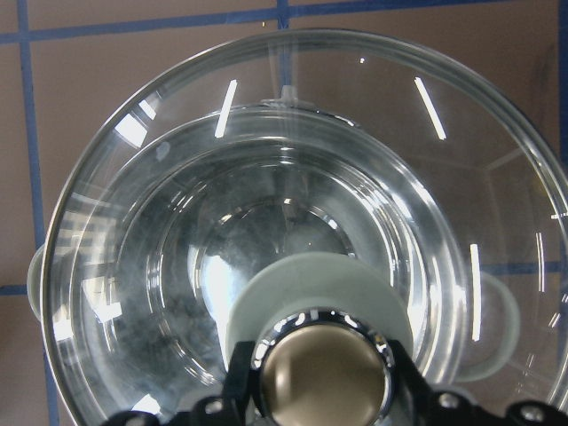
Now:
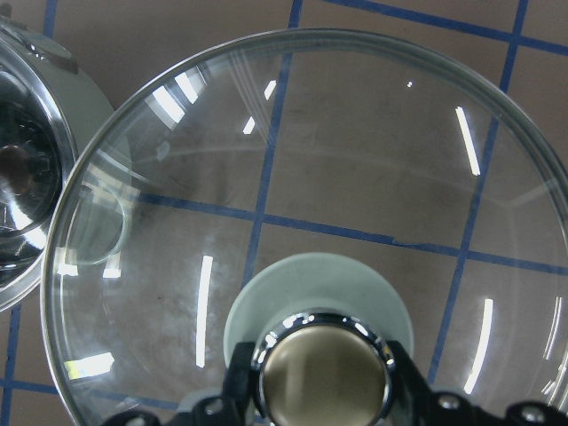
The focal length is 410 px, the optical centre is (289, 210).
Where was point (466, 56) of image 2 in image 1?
out of view
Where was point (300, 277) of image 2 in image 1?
moved
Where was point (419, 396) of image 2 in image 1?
on the gripper
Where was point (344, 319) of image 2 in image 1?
moved
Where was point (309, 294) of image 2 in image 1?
moved
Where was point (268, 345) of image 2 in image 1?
moved
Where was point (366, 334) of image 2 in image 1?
moved
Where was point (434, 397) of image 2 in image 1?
on the gripper
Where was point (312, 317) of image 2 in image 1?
moved
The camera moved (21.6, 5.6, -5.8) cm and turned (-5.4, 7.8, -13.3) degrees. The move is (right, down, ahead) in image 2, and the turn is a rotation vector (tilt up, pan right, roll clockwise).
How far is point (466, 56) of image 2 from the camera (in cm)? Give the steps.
In image 1: out of view, so can't triangulate
Estimated depth ~ 43.6 cm
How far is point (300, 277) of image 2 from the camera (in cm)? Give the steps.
In image 1: it moved, so can't triangulate
Estimated depth ~ 14.8 cm
